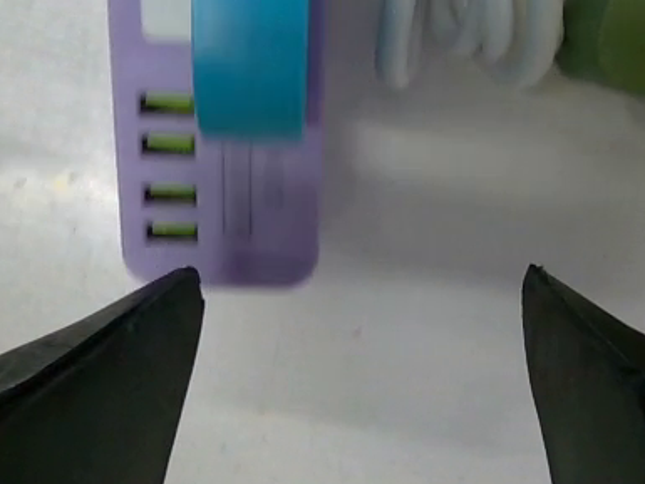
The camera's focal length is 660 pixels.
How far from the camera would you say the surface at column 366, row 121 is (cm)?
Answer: 18.3
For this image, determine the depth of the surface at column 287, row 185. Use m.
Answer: 0.158
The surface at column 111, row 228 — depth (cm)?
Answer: 19.5
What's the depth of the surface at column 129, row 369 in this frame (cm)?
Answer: 11.3
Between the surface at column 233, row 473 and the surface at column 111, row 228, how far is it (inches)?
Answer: 3.6
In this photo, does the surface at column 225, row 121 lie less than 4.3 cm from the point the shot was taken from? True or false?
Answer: False.
